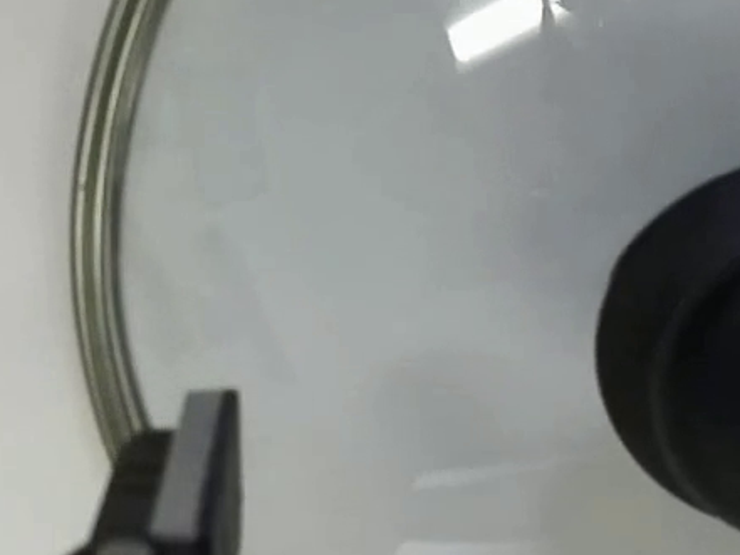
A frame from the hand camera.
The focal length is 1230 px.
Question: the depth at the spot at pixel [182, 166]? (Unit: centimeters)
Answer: 23.7 cm

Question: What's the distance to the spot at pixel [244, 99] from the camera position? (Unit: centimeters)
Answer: 23.1 cm

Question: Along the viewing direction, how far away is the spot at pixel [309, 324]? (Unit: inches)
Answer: 9.5 in

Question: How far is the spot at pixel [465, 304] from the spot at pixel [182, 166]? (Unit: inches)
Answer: 2.4 in

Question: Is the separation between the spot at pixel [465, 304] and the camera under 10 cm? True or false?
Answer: false

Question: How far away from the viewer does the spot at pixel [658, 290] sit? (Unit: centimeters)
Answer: 18.0 cm

